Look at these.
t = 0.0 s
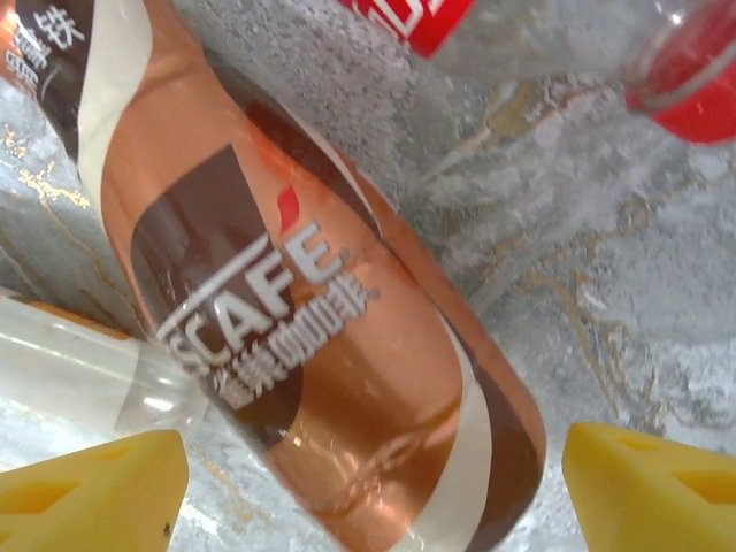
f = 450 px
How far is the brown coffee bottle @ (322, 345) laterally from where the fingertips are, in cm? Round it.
Left: 1cm
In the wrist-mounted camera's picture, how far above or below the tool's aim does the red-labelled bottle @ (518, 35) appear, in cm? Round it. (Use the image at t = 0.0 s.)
Up: 8cm
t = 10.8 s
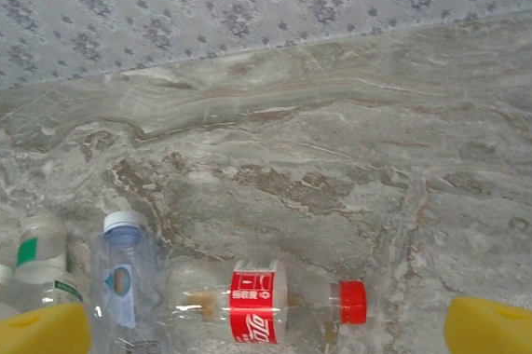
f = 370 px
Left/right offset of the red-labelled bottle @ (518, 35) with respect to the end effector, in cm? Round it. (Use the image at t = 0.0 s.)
Right: 4cm
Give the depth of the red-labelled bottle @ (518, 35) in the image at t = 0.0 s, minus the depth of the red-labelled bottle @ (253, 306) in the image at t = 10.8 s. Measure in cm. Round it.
-13cm
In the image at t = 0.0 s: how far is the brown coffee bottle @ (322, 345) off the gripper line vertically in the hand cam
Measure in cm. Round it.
Up: 3cm
